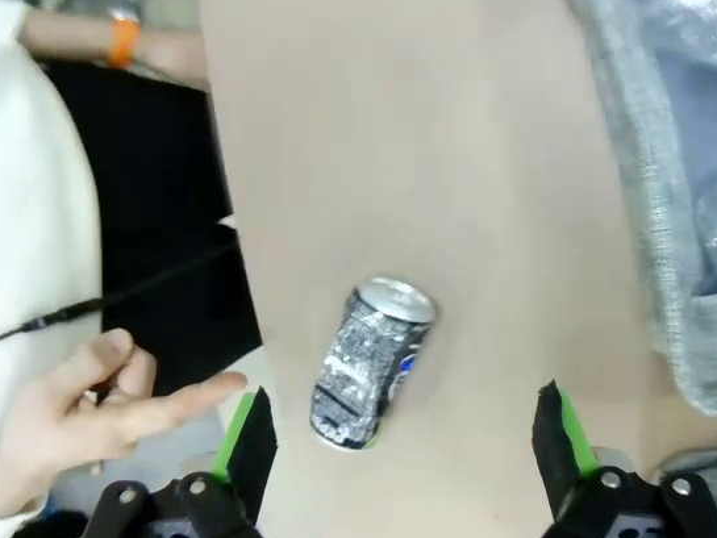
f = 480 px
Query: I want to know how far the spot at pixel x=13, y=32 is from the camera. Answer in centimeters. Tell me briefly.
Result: Roughly 29.7 cm.
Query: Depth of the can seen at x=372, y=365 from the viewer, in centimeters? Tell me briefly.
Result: That's 28.0 cm.
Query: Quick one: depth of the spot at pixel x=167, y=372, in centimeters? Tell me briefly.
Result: 41.6 cm, roughly.
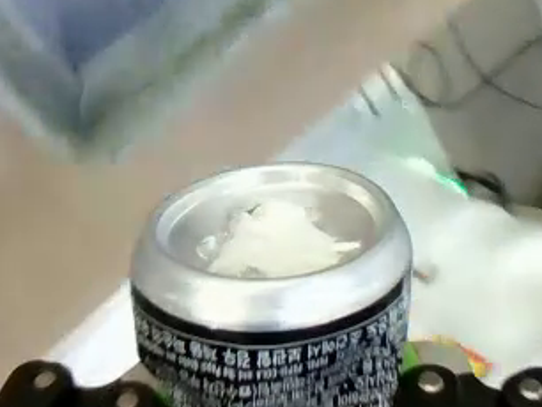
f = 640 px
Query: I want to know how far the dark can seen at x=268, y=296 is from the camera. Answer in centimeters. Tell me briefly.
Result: Roughly 9.6 cm.
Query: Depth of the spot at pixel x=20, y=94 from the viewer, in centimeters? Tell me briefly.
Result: That's 29.9 cm.
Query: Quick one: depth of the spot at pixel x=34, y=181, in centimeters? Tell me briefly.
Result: 38.0 cm, roughly.
